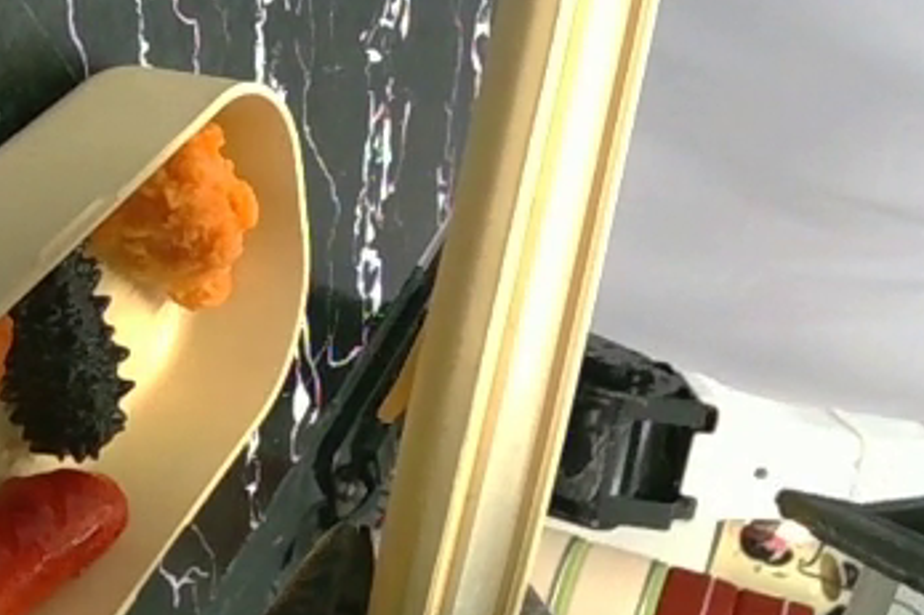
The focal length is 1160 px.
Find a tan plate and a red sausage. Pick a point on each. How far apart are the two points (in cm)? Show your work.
Tan plate: at (491, 376), depth ≈ 9.1 cm
Red sausage: at (3, 549), depth ≈ 25.7 cm
Difference in the image plane ≈ 10.7 cm
Depth difference = 25.7 - 9.1 = 16.6 cm
Straight-line distance = √(difference in the image plane² + depth difference²) = √(10.7² + 16.6²) = 19.7 cm
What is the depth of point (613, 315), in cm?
89.5
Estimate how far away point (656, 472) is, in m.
0.539
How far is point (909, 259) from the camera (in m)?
0.776
